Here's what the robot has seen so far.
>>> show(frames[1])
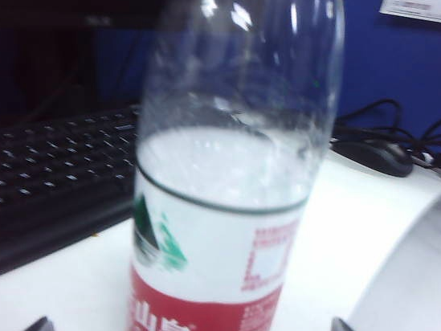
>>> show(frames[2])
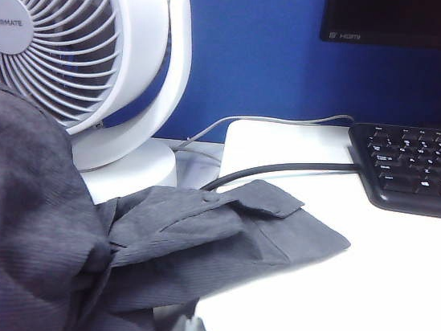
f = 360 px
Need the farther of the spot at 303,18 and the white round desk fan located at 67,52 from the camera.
The spot at 303,18.

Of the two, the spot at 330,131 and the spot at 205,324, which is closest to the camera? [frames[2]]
The spot at 205,324.

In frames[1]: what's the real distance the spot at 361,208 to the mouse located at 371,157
Approximately 12.3 centimetres.

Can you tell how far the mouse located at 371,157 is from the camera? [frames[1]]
Approximately 47.9 centimetres.

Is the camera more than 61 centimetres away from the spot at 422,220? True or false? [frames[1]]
False.

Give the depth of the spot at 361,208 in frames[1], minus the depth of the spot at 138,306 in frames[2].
17.2 centimetres.

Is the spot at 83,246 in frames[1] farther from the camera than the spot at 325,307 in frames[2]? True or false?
True.

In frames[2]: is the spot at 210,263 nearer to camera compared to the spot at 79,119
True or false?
True.

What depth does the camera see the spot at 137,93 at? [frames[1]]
Approximately 62.7 centimetres.

